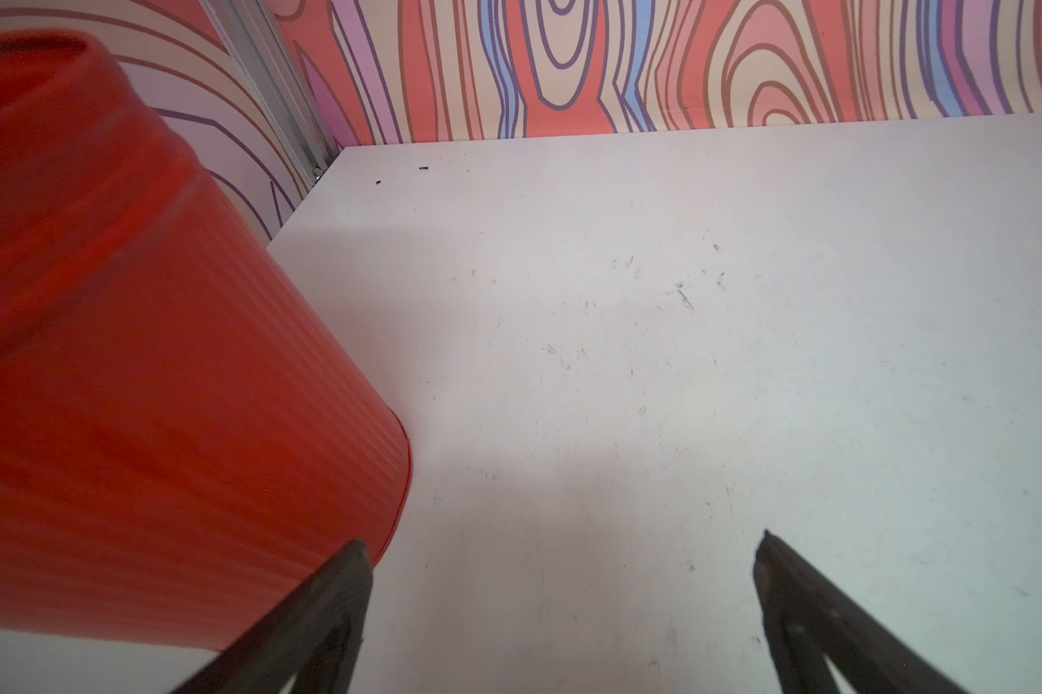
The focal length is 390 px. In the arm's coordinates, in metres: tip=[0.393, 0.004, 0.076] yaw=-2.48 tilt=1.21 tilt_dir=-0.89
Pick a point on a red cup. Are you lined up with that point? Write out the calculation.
Red cup: at (206, 447)
Spot straight below the gripper: (565, 616)
Gap right in the picture ≈ -0.081 m
Gap up in the picture ≈ 0.017 m
Picture right, in the arm's axes = (cos(yaw), sin(yaw)) = (cos(-2.48), sin(-2.48)) = (-0.789, -0.614)
Picture up, in the arm's axes = (-sin(yaw), cos(yaw)) = (0.614, -0.789)
Move = gap right × picture right + gap up × picture up = -0.081 × (-0.789, -0.614) + 0.017 × (0.614, -0.789) = (0.074, 0.036) m
New position = tip + move = (0.393, 0.004) + (0.074, 0.036) = (0.467, 0.040) m
Length of the move = √(0.074² + 0.036²) = 0.082 m
Lined up (within 0.02 m)? 0.082 ≥ 0.02, so no
